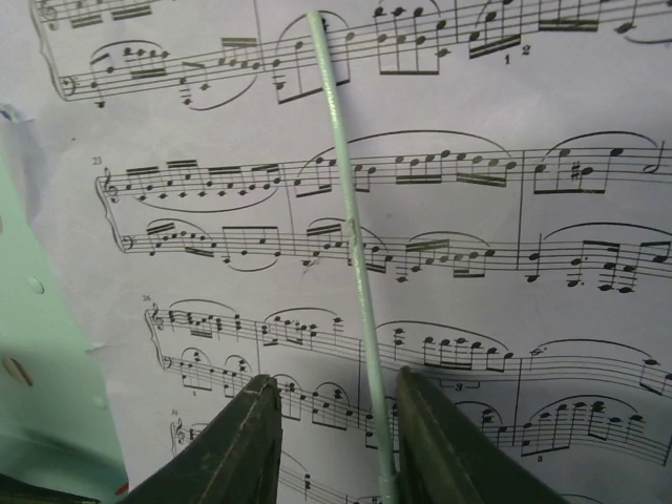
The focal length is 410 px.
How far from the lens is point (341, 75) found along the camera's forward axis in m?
0.075

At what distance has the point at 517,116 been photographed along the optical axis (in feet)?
0.214

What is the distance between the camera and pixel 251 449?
0.063 m

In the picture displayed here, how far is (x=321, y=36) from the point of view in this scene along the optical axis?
0.244 feet

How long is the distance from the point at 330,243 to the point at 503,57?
0.154 ft

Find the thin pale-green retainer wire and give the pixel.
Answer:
(354, 230)

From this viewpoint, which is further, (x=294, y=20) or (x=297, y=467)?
(x=297, y=467)

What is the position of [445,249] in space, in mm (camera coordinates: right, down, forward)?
(21, -1, 78)

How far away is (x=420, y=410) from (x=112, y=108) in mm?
98

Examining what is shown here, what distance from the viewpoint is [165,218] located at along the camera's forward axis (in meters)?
0.107

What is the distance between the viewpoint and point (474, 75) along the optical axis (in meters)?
0.067

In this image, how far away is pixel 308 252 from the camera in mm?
92

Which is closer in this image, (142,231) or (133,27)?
(133,27)

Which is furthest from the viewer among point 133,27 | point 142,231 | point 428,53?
point 142,231

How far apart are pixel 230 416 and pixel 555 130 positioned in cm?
7.1

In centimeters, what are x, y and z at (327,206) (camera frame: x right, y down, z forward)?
(-0.2, -1.0, 8.5)

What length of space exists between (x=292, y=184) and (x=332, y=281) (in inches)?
0.93

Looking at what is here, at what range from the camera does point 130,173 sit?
4.18 inches
